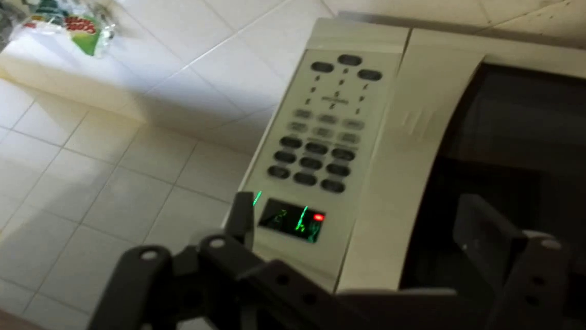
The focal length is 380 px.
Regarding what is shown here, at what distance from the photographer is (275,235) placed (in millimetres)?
227

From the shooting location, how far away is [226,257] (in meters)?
0.108

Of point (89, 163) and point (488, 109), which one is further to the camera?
point (89, 163)

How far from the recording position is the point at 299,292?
0.087m

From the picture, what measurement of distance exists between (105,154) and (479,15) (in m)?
0.590

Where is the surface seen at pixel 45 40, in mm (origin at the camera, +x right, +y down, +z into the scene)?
(-366, -183, 549)

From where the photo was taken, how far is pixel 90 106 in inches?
27.13

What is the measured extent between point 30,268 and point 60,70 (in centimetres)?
31.6

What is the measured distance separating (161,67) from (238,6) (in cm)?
18.7

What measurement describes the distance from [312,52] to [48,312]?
0.519m

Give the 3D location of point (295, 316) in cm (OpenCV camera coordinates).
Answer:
(0.0, 3.2, 8.0)

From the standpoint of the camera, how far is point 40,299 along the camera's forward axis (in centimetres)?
53.2

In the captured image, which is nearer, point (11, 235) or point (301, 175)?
point (301, 175)

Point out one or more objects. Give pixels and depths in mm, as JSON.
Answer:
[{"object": "control panel", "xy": [326, 133], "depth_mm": 261}, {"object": "pale door handle strip", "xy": [398, 195], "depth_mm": 210}]

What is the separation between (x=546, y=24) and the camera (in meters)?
0.292

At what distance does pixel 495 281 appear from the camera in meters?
0.132

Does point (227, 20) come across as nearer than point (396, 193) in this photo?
No

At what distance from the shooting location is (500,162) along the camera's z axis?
0.256 meters
